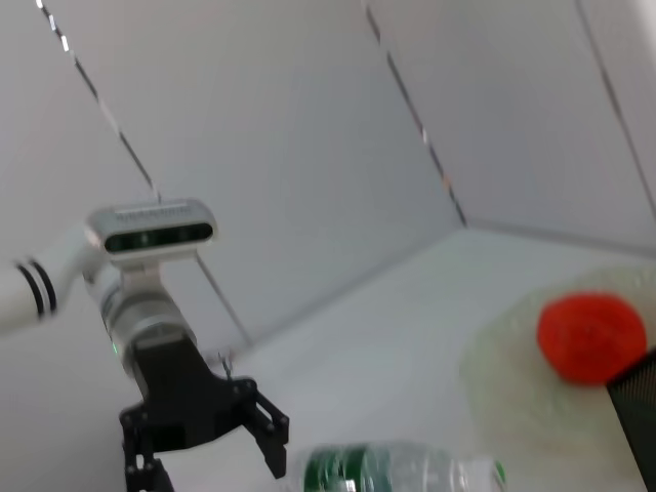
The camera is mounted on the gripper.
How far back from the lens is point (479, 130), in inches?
Roughly 33.1 in from the viewpoint.

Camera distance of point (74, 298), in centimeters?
86.0 cm or so.

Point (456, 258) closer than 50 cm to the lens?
No

